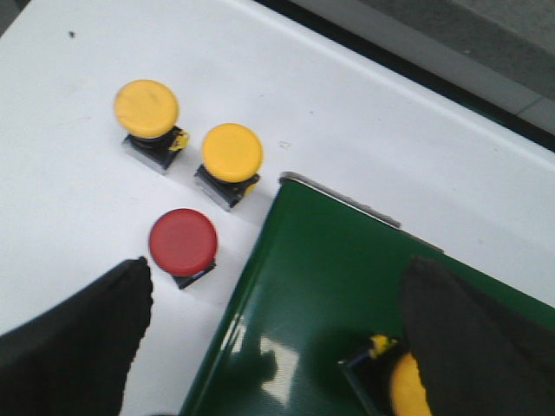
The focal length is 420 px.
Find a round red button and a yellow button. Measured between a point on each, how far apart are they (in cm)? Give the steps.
Round red button: pixel (184, 238), depth: about 23.8 cm
Yellow button: pixel (145, 106), depth: about 25.7 cm
Difference across the image: about 8.2 cm
Depth difference = 25.7 - 23.8 = 1.9 cm
Straight-line distance = sqrt(difference across the image^2 + depth difference^2) = sqrt(8.2^2 + 1.9^2) = 8.4 cm
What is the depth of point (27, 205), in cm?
29.6
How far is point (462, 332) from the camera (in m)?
0.086
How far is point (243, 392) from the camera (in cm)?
22.6
